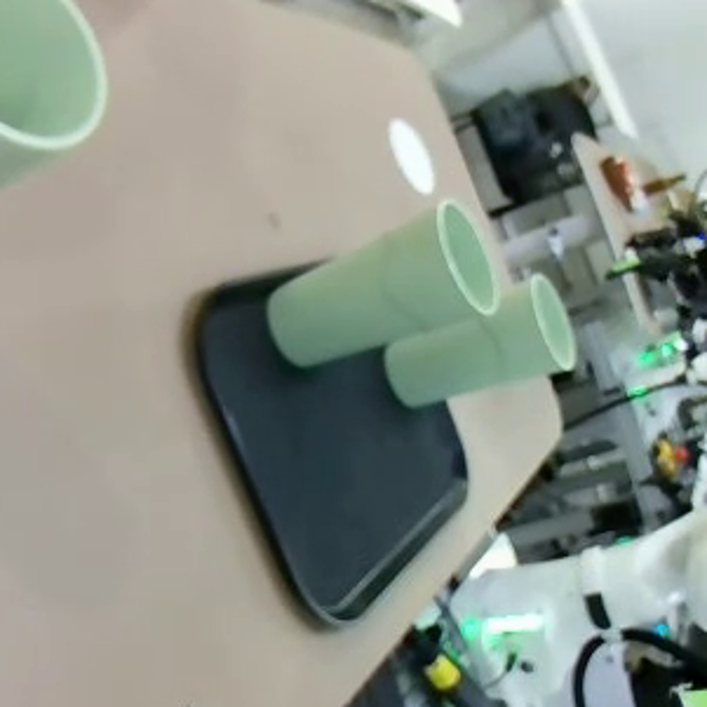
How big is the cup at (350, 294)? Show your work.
Physical size: about 17.3 cm
Edges: (268, 322), (484, 250)
Apparent size = sqrt((484 - 268)^2 + (322 - 250)^2) = 228 px
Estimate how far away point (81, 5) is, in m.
0.55
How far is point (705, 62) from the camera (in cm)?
436.5
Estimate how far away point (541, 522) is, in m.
2.88
